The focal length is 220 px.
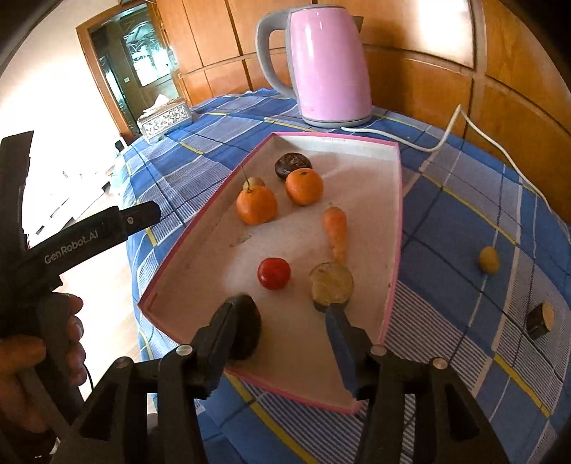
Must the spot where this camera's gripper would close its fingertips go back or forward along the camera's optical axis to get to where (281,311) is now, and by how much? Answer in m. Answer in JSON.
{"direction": "forward", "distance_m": 0.034}

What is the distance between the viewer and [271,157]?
29.7 centimetres

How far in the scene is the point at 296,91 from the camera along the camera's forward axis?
0.323 m

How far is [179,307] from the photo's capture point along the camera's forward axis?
0.181 meters

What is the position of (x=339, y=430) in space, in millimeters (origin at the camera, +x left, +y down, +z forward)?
(-39, 119, 104)

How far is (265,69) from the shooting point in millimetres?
293

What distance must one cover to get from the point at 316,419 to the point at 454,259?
183 millimetres

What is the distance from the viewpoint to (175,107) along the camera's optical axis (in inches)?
19.92

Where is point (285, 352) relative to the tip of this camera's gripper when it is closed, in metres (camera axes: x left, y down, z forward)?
(-0.002, 0.037, 0.014)

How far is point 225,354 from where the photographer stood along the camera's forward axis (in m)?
0.083

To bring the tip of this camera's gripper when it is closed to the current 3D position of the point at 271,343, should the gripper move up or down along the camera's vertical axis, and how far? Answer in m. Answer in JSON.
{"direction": "down", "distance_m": 0.032}

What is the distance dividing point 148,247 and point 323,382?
0.247 m

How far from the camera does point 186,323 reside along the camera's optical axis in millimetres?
169

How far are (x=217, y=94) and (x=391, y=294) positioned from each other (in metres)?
1.142

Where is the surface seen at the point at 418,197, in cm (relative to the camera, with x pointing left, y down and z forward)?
(-15.9, -6.0, 21.2)

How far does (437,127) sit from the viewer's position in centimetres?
31.8

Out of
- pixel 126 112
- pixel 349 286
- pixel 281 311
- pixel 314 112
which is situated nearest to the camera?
pixel 349 286

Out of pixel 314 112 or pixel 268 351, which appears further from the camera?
pixel 314 112

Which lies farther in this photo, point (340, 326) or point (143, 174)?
point (143, 174)

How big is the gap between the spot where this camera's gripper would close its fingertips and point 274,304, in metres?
0.040

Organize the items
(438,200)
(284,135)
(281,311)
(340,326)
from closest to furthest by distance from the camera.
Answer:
(340,326)
(281,311)
(438,200)
(284,135)

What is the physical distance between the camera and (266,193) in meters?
0.204

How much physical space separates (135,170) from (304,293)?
51.8 cm

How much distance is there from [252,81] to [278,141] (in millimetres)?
594

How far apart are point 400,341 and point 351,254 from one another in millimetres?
84

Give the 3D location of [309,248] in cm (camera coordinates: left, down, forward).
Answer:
(-2.5, -0.1, 19.3)

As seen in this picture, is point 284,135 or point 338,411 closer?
point 338,411
